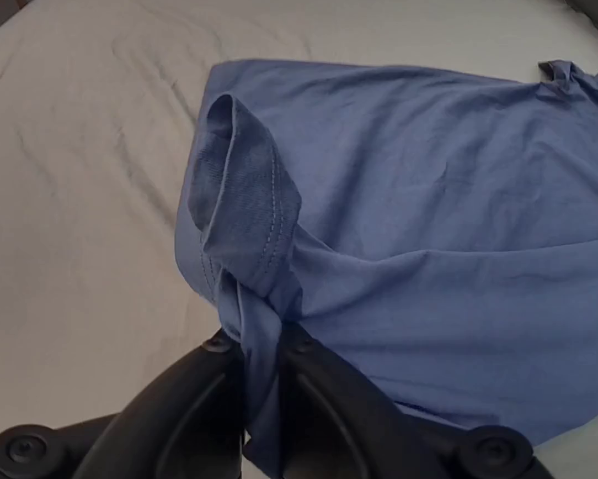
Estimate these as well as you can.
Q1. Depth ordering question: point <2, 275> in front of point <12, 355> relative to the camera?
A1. no

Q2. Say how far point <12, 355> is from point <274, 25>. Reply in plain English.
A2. The estimated distance from point <274, 25> to point <12, 355> is 0.471 meters.

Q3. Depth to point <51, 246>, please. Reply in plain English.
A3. From the viewpoint of this photo, point <51, 246> is 0.201 meters away.

